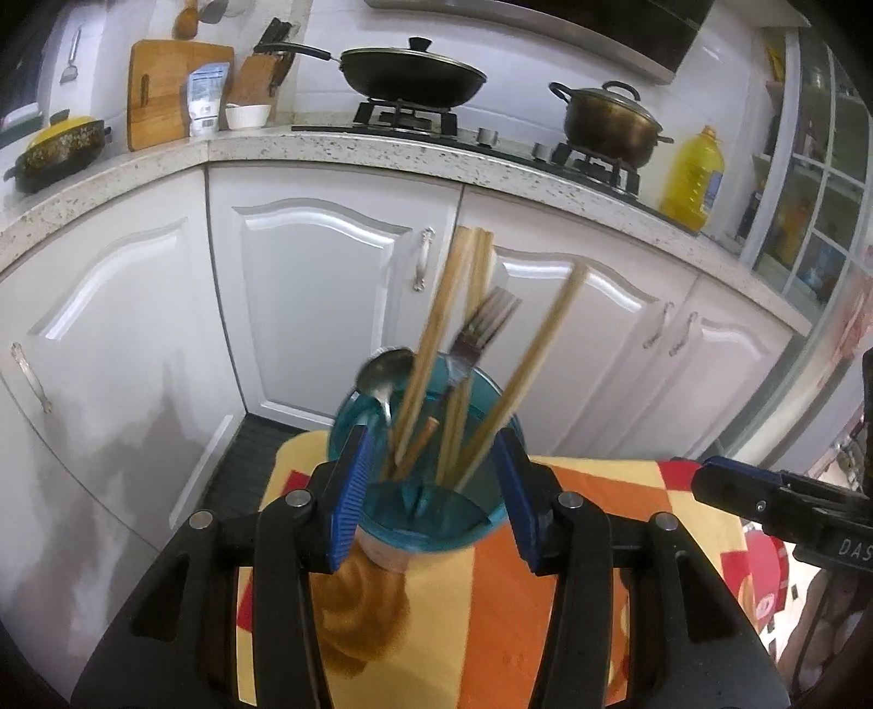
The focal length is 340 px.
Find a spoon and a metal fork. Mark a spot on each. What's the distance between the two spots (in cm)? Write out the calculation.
Spoon: at (389, 367), depth ≈ 19.9 cm
Metal fork: at (489, 318), depth ≈ 20.3 cm
Offset in the image plane ≈ 6.8 cm
Depth offset = 20.3 - 19.9 = 0.4 cm
Straight-line distance = sqrt(offset in the image plane^2 + depth offset^2) = sqrt(6.8^2 + 0.4^2) = 6.8 cm
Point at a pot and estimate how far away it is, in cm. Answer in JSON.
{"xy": [607, 124], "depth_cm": 49.7}
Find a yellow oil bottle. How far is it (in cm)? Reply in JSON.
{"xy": [680, 198], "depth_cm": 72.2}
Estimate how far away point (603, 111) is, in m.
0.483
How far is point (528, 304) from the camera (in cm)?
53.9
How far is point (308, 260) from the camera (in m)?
0.530
